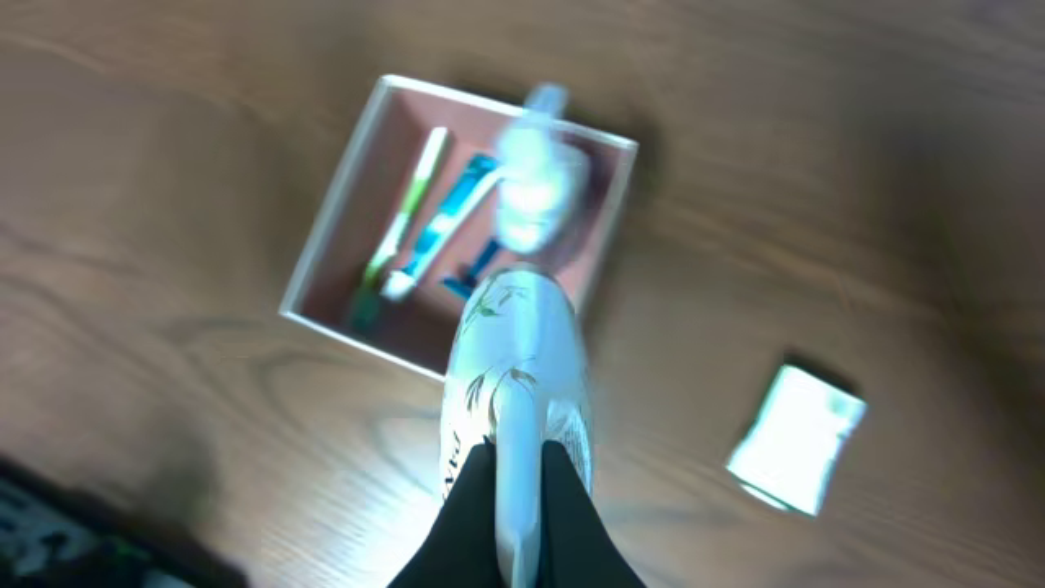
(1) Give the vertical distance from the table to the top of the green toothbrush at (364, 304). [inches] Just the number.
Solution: 1
